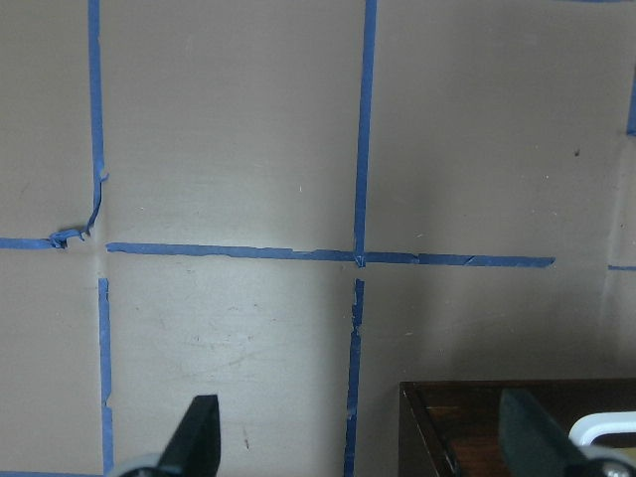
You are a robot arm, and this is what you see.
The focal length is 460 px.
Point (168, 413) — depth? Measure in millimetres. Answer in JSON.
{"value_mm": 457}
Camera distance of point (336, 219)? Measure in millimetres. Answer in JSON.
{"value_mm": 431}
how far is point (276, 351) from point (16, 25) in real life
Measure in millimetres. Answer in JSON.
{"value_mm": 378}
depth from camera for point (16, 25)
Measure in millimetres. Answer in JSON.
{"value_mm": 405}
Check whether the distance from the camera to point (315, 154) is below 560 millimeters. Answer in JSON.
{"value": true}
I need to know if point (97, 381) is closer than 300 millimeters to the camera. Answer in JSON.
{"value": false}
Estimate how far from the lens point (246, 134) is. Measure in millimetres. Answer in JSON.
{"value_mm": 420}
Give the depth of point (276, 351) relative to the camera. Measure in millimetres. Answer in JSON.
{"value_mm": 449}
